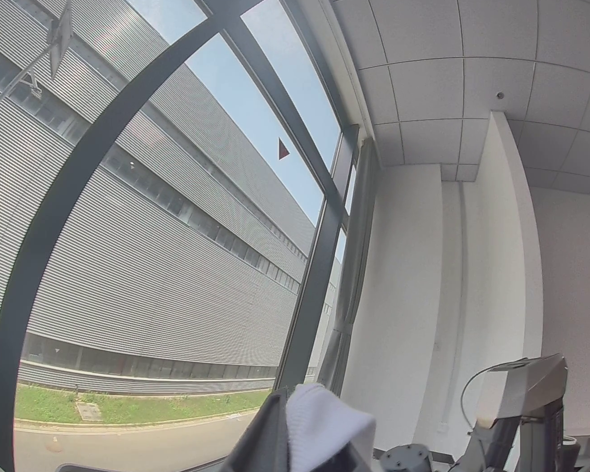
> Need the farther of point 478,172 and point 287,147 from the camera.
Probably point 478,172.
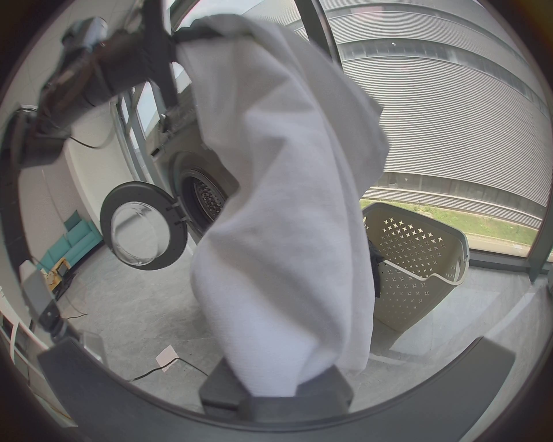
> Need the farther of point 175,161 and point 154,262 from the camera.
Probably point 154,262.
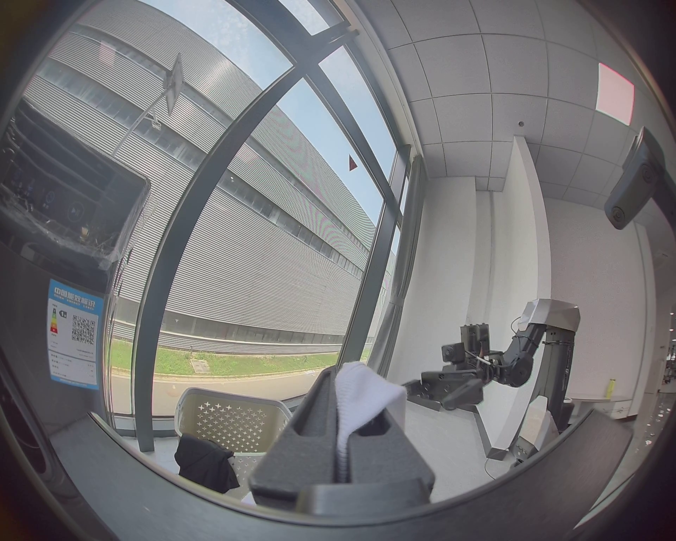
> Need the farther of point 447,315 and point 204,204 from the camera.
Probably point 447,315.
